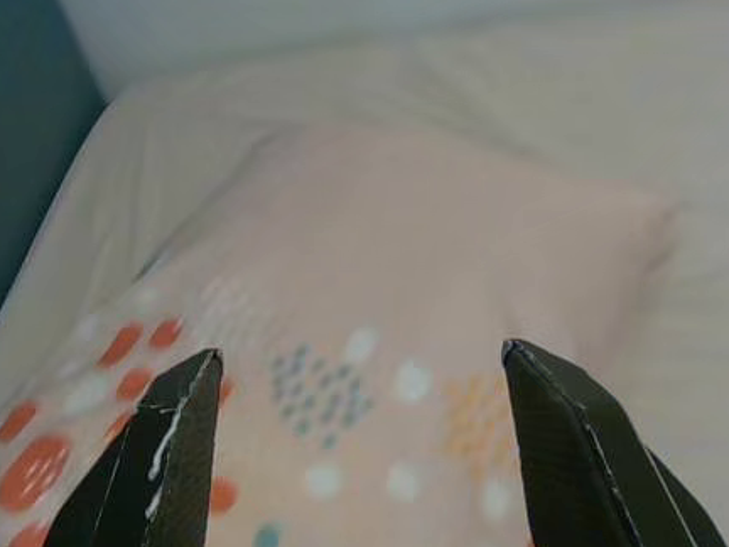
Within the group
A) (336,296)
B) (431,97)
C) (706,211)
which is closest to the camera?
(336,296)

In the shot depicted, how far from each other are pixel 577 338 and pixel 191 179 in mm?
492

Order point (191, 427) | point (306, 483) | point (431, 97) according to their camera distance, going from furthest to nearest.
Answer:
point (431, 97) → point (306, 483) → point (191, 427)

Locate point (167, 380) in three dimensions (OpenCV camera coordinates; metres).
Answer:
(-0.029, 0.016, 0.100)

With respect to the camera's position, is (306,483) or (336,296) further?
(336,296)

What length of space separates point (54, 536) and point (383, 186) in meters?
0.434

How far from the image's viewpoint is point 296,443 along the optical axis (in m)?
0.348

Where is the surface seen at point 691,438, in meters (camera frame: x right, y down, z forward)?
(0.212, 0.107, 0.466)

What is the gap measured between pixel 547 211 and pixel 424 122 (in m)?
0.337

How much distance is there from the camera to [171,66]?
940 mm

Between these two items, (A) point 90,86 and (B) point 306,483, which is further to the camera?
(A) point 90,86

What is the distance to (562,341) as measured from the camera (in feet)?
1.394

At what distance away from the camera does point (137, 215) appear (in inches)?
29.36

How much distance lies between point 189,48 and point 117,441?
36.35 inches

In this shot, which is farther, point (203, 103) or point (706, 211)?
point (203, 103)

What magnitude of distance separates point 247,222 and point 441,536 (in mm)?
245

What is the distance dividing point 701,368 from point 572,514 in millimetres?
468

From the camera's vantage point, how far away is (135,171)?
0.798 metres

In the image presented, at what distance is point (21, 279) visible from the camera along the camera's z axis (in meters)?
0.697

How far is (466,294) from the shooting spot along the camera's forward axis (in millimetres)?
411

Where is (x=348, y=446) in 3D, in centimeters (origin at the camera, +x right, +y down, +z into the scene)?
(-0.9, 8.8, 35.0)

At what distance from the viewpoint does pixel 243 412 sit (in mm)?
360

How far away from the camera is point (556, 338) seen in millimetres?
424
